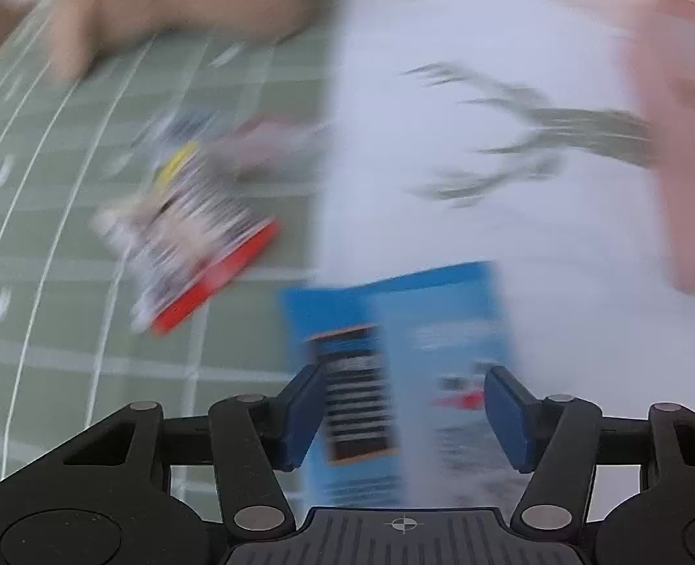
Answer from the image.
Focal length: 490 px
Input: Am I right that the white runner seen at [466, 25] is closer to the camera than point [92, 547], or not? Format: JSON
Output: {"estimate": false}
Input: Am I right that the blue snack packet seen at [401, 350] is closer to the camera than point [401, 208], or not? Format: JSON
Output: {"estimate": true}
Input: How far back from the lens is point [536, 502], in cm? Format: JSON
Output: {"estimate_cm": 6.3}
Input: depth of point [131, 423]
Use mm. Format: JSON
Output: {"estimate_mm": 89}
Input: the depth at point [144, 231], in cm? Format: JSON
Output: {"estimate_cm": 23.2}
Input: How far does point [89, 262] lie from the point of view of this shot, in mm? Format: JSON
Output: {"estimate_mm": 226}
